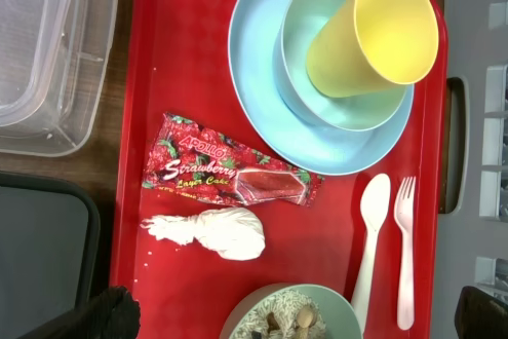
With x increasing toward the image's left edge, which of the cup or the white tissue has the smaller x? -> the cup
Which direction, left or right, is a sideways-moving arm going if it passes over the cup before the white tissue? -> left
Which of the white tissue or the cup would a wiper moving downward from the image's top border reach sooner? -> the cup
